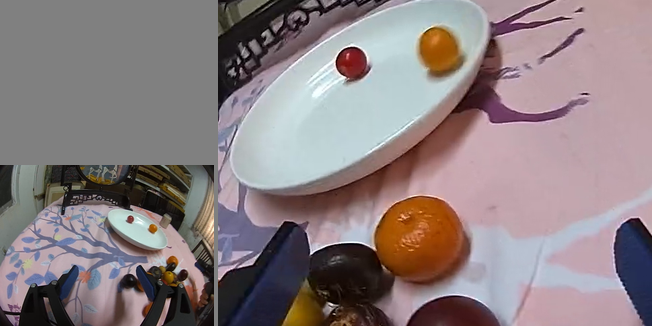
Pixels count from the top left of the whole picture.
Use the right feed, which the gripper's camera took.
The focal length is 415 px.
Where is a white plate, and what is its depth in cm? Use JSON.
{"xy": [309, 158], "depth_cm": 32.5}
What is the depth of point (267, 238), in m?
0.28
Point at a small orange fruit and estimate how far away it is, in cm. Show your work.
Location: (437, 49)
Opposite edges: (420, 61), (458, 41)
Span in the image = sqrt((458 - 420)**2 + (61 - 41)**2) = 43 px
True span ~ 3.5 cm
Distance from the camera = focal length * true span / span in the image = 415 * 3.5 / 43 = 33.8 cm
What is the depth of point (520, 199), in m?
0.22
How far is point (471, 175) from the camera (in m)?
0.25
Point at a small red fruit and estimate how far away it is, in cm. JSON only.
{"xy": [352, 61], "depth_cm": 38.9}
